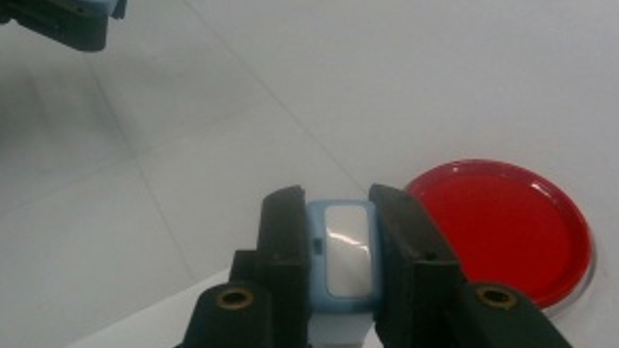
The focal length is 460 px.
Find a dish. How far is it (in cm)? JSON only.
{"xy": [503, 232], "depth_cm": 18.7}
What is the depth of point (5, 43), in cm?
36.7
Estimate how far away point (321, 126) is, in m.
0.26
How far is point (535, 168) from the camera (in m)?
0.22
